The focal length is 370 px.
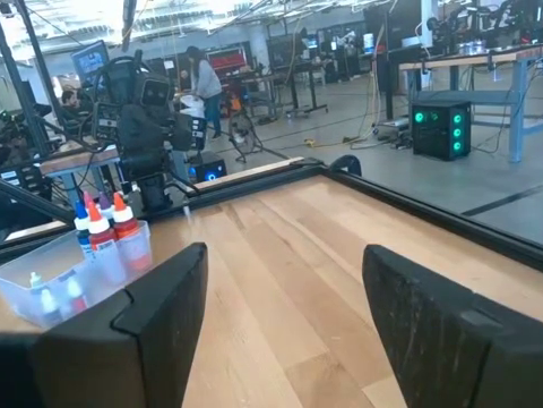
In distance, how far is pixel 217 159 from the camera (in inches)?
126.35

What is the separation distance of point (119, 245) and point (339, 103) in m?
4.97

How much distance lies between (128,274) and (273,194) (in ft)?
1.14

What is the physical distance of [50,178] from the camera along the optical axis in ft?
6.51

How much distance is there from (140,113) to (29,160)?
1.96 meters

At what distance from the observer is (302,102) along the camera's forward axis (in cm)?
513.0

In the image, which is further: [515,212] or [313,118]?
[313,118]

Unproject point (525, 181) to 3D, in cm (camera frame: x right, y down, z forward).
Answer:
(188.3, -16.4, 282.4)

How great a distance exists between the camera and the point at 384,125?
14.570ft

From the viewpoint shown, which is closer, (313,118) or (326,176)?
(326,176)

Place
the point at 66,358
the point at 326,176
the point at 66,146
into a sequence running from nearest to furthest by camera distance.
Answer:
the point at 66,358 → the point at 326,176 → the point at 66,146

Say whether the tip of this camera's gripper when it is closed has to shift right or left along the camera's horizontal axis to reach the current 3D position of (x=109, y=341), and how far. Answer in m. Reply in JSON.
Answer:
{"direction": "left", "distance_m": 0.029}

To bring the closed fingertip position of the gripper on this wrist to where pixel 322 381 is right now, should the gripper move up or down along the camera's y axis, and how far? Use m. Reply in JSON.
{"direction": "down", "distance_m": 0.128}

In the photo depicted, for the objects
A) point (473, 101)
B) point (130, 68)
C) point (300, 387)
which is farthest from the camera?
point (473, 101)

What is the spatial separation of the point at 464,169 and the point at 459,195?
60.1cm

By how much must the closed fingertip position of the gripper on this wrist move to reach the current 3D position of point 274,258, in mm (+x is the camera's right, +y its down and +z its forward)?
(-1, 57, 398)

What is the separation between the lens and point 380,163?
12.566 ft

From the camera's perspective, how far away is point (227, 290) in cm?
45.1

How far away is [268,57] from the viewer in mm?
4808

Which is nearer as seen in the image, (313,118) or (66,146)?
(66,146)

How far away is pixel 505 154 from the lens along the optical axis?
135.33 inches

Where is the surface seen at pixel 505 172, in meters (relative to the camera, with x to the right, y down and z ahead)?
(1.874, -0.251, 3.049)

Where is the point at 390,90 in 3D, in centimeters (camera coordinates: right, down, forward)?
(139.7, -134.1, 440.0)

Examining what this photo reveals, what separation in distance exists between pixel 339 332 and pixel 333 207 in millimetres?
311

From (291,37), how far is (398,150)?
2034mm

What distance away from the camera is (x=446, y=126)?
136.24 inches

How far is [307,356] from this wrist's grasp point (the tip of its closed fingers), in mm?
253
